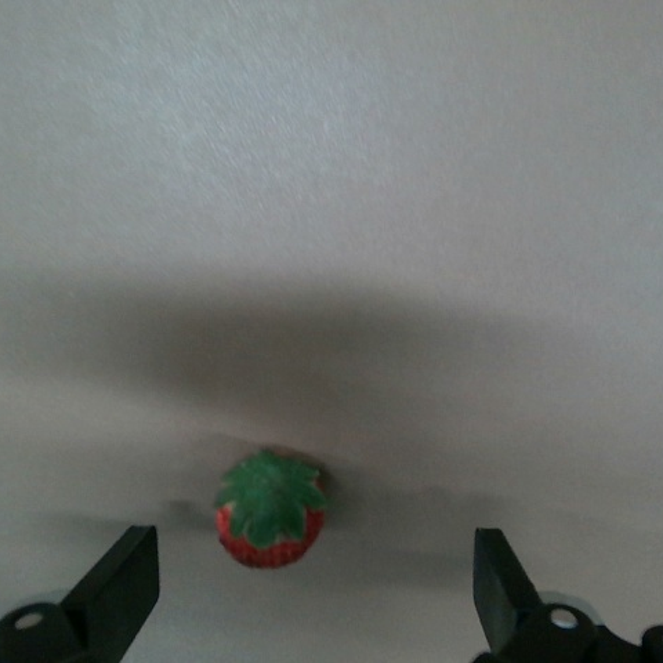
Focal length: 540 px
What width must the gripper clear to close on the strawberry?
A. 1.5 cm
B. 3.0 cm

B

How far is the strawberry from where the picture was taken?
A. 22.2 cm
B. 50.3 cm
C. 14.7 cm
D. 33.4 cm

C

